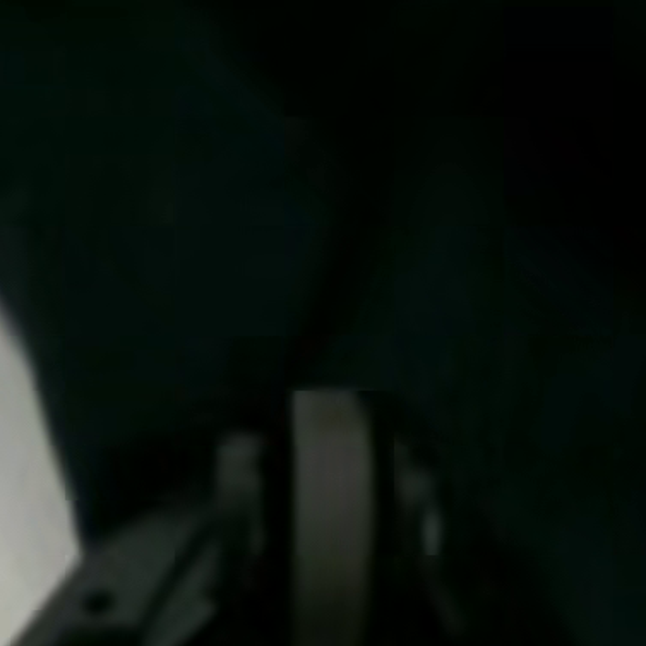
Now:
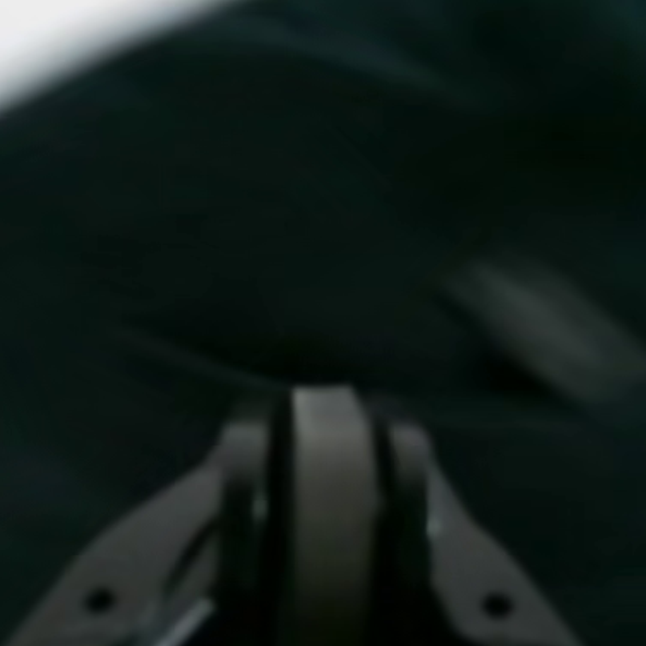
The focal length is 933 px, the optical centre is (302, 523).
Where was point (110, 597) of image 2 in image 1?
on the gripper
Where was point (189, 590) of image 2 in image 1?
on the gripper
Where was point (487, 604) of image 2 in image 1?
on the gripper
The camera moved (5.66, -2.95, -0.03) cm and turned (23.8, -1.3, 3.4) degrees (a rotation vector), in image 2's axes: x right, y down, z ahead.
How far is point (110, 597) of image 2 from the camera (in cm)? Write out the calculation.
Same point in image 1: it moves with the camera, so can't triangulate
Depth ≈ 8.9 cm
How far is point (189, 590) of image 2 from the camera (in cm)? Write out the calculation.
Same point in image 1: it moves with the camera, so can't triangulate
Depth ≈ 9.1 cm
